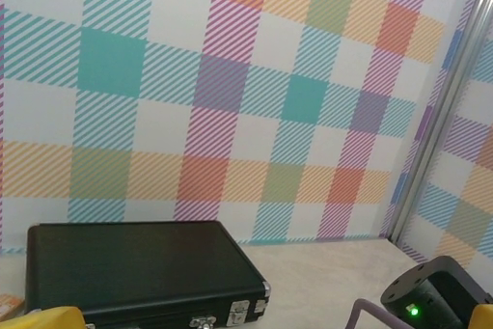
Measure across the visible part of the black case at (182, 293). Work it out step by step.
Physical span ≈ 29.5 cm
Edge pixels: (25, 297), (270, 292)
Span in the image = √((270 - 25)² + (297 - 292)²) = 245 px
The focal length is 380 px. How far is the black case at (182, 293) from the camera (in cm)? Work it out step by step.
Depth = focal length × physical span / span in the image = 380 × 29.5 / 245 = 45.8 cm
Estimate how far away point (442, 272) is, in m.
0.299
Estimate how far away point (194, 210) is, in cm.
71.9
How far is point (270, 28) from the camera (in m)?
0.651
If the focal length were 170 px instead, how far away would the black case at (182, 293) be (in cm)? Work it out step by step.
Depth = focal length × physical span / span in the image = 170 × 29.5 / 245 = 20.5 cm
